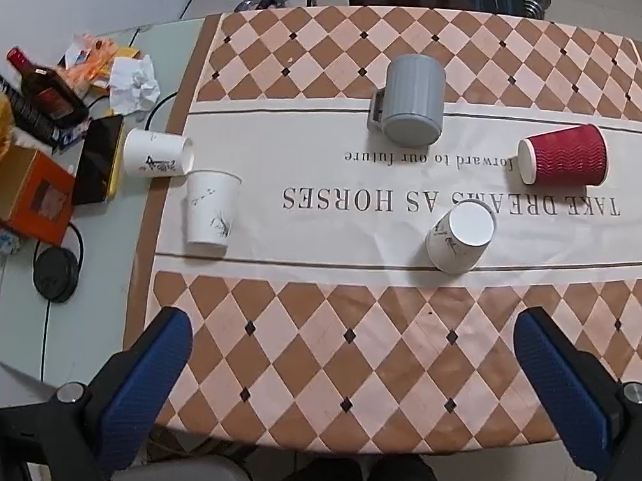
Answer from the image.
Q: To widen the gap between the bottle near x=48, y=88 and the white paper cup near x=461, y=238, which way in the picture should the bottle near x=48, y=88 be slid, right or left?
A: left
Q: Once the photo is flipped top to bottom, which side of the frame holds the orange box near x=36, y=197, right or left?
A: left
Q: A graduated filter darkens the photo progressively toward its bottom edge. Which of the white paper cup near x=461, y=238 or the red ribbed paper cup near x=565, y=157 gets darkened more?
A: the white paper cup
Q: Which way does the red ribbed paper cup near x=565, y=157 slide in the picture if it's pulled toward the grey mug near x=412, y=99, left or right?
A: left
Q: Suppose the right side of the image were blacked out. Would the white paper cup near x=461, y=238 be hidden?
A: yes
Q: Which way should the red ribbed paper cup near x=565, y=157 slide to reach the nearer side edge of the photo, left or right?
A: right
